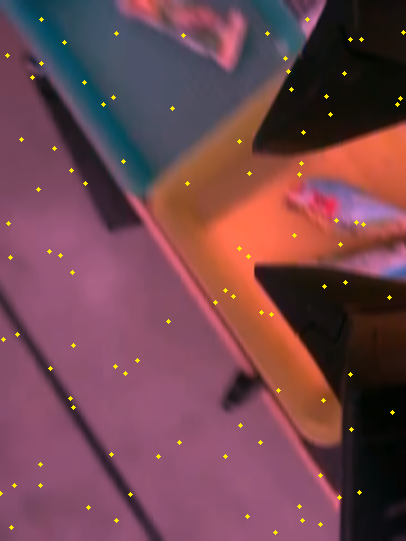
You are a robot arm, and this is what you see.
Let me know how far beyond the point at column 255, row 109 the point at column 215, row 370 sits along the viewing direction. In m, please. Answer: About 1.03 m.
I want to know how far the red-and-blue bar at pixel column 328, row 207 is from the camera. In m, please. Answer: About 0.30 m.
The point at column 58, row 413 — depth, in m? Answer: About 1.63 m.
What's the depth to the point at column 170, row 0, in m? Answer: About 0.32 m.
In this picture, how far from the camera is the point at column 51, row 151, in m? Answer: About 1.40 m.
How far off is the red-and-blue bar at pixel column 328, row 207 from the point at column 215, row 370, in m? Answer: About 1.08 m.
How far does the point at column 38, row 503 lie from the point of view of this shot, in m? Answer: About 1.79 m.
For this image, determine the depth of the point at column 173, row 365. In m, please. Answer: About 1.36 m.
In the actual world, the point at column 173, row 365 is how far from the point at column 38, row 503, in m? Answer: About 1.11 m.
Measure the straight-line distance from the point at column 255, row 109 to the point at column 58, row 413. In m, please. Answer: About 1.69 m.
